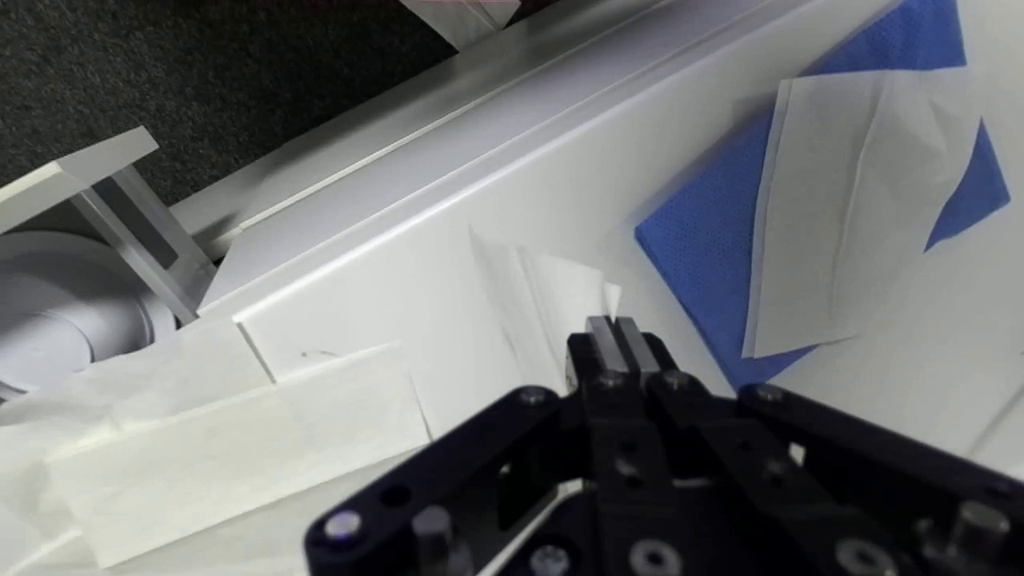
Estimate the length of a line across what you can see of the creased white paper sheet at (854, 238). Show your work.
True size ≈ 19.6 cm
Endpoints: (837, 339), (885, 70)
Size in pixels = √((885 − 837)² + (339 − 70)²) = 273 px
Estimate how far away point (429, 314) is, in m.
0.328
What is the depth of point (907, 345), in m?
0.463
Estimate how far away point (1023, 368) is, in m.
0.525
